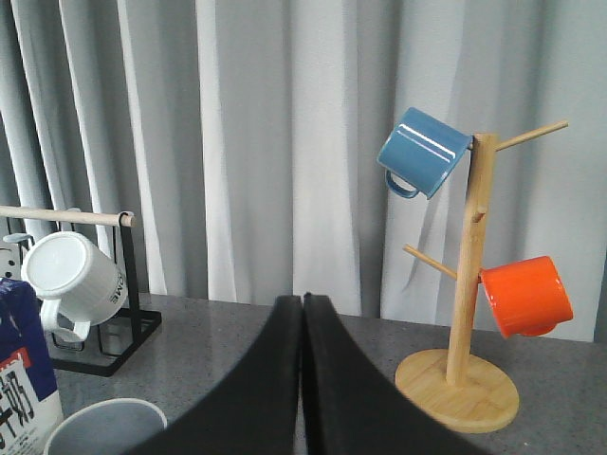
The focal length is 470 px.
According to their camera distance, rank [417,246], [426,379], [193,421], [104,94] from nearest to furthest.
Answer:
1. [193,421]
2. [426,379]
3. [417,246]
4. [104,94]

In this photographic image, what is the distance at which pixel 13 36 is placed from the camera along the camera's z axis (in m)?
0.670

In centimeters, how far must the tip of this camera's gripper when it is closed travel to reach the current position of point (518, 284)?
40.2

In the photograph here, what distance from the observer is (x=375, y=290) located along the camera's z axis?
2.299 ft

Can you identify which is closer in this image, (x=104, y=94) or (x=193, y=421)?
(x=193, y=421)

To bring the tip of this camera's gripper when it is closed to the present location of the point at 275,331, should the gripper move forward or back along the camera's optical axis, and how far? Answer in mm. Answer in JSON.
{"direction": "back", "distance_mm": 19}

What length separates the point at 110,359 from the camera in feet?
1.895

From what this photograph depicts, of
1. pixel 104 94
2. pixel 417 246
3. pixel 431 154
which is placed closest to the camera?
pixel 431 154

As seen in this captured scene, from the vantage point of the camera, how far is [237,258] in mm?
713

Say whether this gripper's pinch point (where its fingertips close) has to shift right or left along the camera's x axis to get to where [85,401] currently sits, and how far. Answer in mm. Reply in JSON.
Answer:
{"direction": "left", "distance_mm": 237}

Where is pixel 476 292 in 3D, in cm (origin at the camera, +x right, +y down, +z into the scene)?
(18.4, 7.9, 49.0)

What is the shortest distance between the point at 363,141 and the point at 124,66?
34.2cm

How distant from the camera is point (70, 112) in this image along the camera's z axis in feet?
2.292

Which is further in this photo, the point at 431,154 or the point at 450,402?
the point at 450,402

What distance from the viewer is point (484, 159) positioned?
44.4 cm

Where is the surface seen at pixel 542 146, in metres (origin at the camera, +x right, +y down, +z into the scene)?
(0.294, -0.085, 0.570)

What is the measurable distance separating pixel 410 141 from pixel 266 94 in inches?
10.87

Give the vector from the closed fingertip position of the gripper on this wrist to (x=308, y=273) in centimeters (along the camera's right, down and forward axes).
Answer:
(1.0, 5.4, 58.5)

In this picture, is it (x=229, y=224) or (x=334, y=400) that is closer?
(x=334, y=400)

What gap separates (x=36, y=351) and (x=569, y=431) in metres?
0.495

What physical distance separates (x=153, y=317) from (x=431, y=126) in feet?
1.519

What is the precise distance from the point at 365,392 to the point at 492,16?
0.573 meters

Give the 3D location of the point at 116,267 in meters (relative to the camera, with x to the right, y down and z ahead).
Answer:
(-0.222, 0.062, 0.568)

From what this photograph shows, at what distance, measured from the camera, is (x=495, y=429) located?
0.473 metres

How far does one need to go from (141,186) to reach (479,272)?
0.479 metres

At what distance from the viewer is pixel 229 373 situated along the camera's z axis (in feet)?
0.272

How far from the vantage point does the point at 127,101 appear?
2.224 feet
